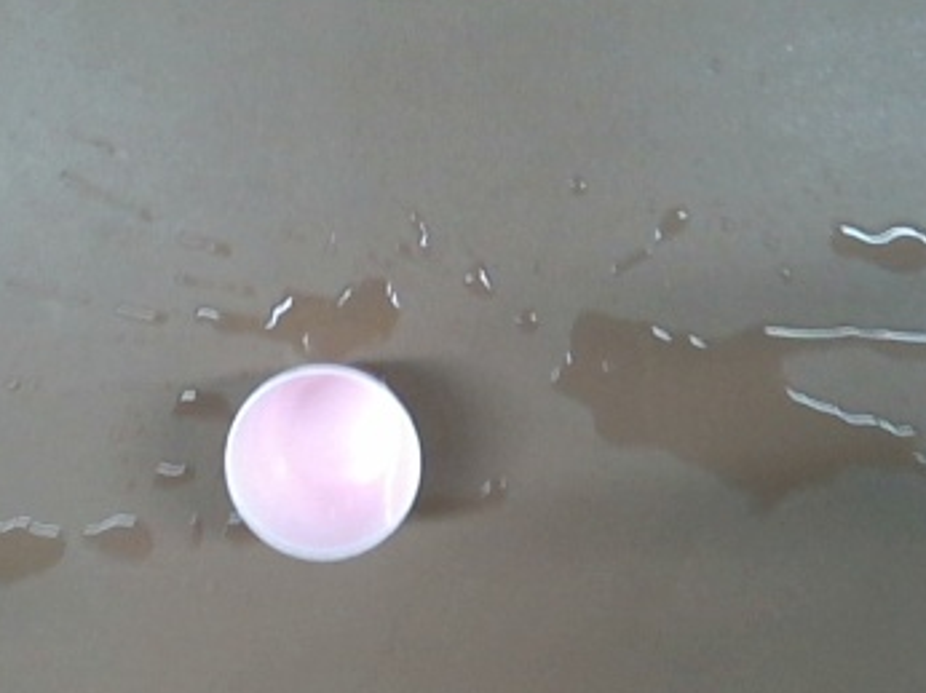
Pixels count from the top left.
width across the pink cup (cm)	7.7
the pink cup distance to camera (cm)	43.3
